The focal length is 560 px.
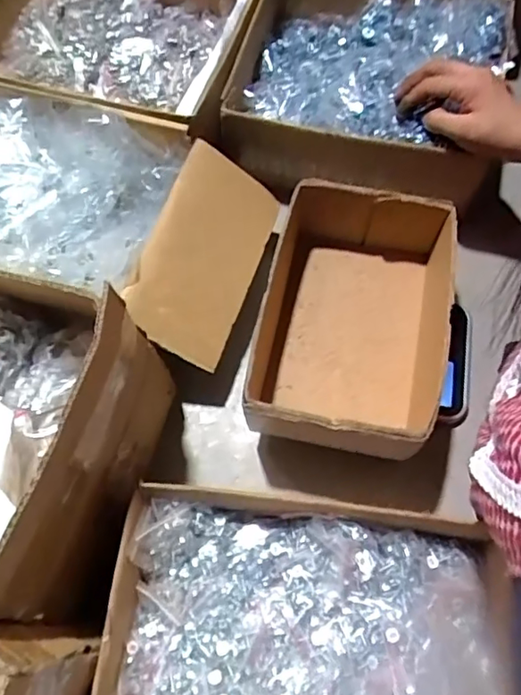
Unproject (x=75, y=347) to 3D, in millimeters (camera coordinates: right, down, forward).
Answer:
(-157, 0, 473)

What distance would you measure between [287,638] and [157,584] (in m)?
0.118

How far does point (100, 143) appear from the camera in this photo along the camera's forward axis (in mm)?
616

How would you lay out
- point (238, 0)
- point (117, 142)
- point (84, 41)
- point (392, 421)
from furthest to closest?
point (84, 41) → point (238, 0) → point (117, 142) → point (392, 421)

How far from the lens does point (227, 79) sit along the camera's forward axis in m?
0.645

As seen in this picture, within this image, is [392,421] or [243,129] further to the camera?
[243,129]

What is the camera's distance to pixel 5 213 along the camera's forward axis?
23.19 inches

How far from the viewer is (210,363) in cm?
57.1

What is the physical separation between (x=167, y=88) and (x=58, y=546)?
22.76 inches

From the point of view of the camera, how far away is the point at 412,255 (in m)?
0.627

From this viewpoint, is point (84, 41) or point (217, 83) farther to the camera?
point (84, 41)

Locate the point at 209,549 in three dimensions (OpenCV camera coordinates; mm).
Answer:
(-45, 176, 486)

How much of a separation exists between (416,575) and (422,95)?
1.559 ft

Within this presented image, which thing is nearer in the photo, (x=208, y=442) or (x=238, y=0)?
(x=208, y=442)

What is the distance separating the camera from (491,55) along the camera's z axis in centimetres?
64.3

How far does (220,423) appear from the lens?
0.609 meters

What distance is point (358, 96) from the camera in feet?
2.123

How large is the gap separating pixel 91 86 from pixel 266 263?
1.173 ft

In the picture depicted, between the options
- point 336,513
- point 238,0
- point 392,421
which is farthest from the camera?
point 238,0

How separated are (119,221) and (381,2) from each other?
1.424ft

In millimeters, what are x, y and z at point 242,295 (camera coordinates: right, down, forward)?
(-20, -57, 607)

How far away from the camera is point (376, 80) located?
0.635 metres

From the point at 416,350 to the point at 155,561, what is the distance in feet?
1.094
